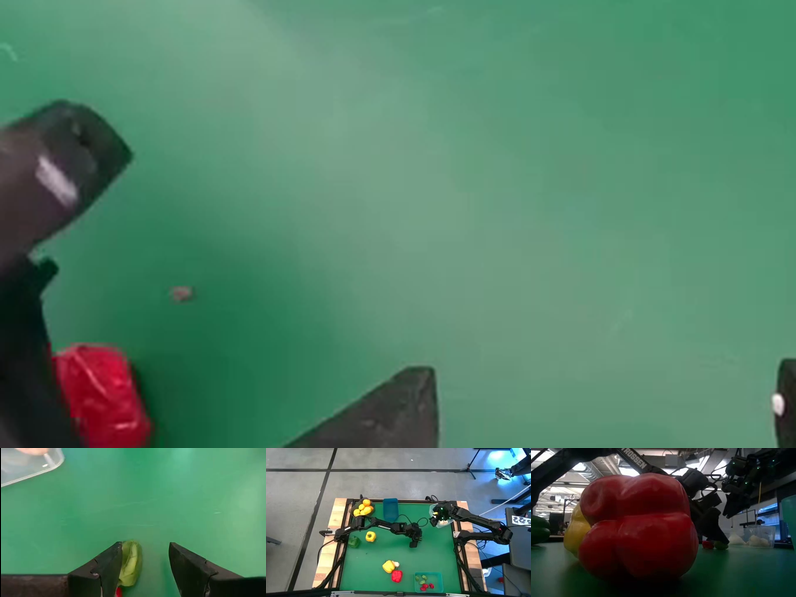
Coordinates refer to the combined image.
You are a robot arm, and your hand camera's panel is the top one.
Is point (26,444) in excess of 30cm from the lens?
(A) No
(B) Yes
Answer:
(A)
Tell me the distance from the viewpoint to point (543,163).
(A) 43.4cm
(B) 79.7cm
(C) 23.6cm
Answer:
(C)
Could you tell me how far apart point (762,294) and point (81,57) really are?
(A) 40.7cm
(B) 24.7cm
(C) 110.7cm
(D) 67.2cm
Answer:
(B)
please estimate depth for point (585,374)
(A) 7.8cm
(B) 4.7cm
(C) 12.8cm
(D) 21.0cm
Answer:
(D)
